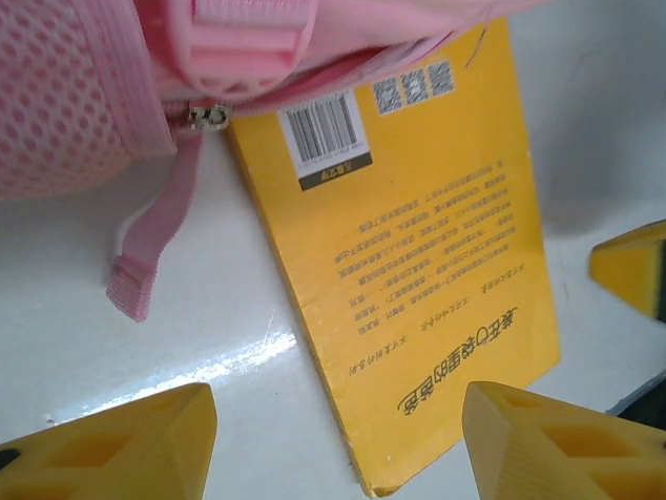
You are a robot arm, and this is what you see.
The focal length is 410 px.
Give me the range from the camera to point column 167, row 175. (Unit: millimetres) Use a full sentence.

Point column 167, row 175 appears at a camera distance of 145 mm.

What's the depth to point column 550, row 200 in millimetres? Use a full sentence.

Looking through the camera, point column 550, row 200 is about 251 mm away.

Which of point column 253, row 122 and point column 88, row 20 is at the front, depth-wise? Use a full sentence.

Between point column 253, row 122 and point column 88, row 20, the one closer to the camera is point column 88, row 20.

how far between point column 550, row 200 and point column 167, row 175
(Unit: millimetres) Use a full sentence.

The 3D distance between point column 550, row 200 and point column 167, row 175 comes to 219 mm.

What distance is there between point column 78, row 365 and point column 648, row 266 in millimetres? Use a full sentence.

The distance of point column 78, row 365 from point column 648, row 266 is about 234 mm.

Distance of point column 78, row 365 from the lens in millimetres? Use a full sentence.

Looking through the camera, point column 78, row 365 is about 141 mm away.

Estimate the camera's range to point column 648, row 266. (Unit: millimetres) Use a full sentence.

The image puts point column 648, row 266 at a depth of 182 mm.

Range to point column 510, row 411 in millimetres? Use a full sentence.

The z-distance from the camera to point column 510, row 411 is 75 mm.

